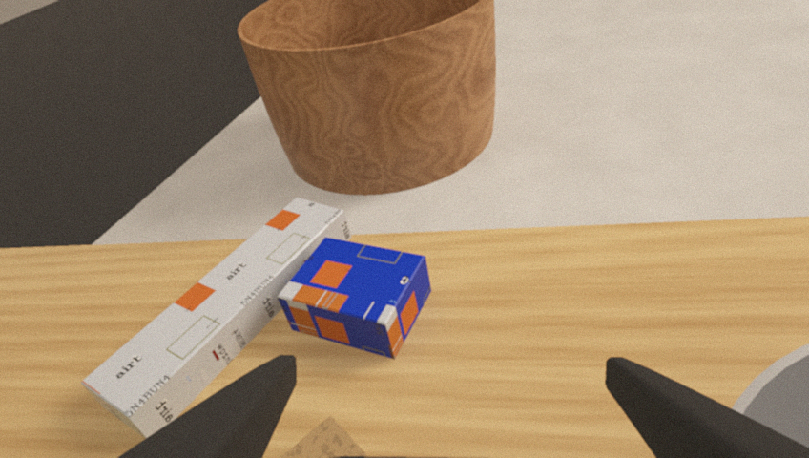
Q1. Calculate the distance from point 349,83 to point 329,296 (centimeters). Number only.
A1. 14

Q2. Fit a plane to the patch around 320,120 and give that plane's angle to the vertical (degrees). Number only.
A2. 2

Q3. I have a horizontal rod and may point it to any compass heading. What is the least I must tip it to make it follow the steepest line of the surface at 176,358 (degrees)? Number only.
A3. 0

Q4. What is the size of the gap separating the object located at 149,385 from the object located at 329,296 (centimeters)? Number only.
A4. 1

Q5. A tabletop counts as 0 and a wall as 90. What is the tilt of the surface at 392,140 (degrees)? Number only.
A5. 87

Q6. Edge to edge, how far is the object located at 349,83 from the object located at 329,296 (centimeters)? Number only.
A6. 8

